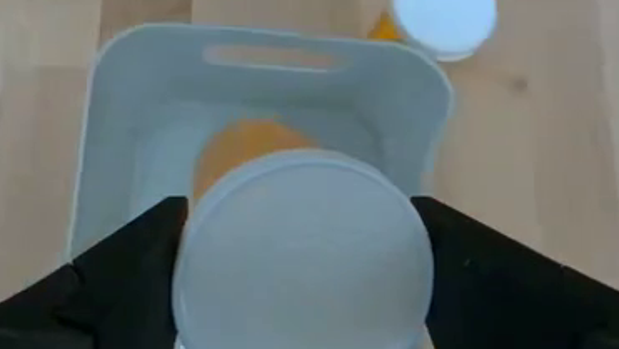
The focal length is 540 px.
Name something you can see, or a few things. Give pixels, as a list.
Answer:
- white cap (212,263)

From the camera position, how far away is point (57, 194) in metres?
0.261

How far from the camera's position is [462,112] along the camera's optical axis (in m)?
0.309

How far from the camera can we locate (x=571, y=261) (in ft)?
1.013

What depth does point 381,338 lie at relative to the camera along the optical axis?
107mm

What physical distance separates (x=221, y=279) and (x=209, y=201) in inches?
0.58

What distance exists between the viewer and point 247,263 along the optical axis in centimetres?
10.1

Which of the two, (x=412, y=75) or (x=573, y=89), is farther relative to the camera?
(x=573, y=89)

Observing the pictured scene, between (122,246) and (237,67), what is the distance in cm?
17.6

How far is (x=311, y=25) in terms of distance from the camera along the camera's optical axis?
0.298m

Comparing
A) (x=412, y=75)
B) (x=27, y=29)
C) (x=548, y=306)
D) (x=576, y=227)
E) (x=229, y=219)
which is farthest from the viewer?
(x=576, y=227)

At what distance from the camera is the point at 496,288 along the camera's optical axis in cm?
7.8

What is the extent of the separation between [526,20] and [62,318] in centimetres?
32.4

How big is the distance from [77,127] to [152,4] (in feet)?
0.260

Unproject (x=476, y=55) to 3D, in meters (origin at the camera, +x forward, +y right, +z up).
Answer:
(0.314, 0.094, 0.068)

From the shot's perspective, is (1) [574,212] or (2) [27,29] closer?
(2) [27,29]

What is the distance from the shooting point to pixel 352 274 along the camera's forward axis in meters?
0.105

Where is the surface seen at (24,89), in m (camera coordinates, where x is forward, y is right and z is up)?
(0.265, -0.149, 0.044)
